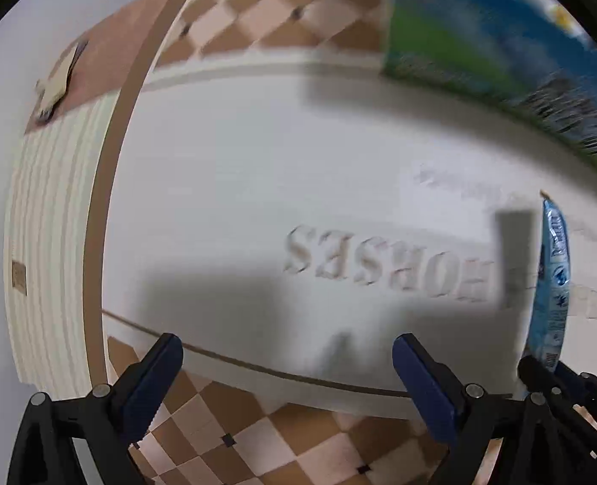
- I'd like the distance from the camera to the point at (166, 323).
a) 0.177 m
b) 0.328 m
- a)
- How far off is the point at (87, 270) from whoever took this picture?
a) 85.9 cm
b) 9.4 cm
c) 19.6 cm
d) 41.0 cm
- c)
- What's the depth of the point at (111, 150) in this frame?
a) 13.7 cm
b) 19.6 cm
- b)
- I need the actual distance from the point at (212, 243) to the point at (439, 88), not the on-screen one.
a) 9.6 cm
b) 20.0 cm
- b)
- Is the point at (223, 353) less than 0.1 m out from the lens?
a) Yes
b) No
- b)
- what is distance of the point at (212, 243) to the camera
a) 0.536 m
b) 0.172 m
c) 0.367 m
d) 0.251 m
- b)
